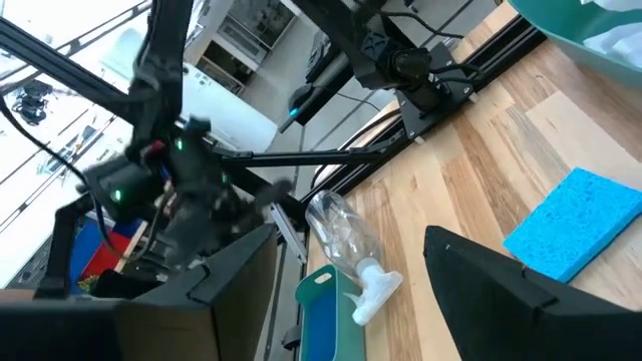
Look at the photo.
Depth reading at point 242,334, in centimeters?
Around 7.4 cm
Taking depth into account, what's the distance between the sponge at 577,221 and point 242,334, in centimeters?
Around 32.8 cm
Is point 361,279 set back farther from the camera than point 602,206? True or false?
True
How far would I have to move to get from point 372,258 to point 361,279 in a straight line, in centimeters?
Around 3.1 cm
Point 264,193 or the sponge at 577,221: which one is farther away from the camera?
Point 264,193
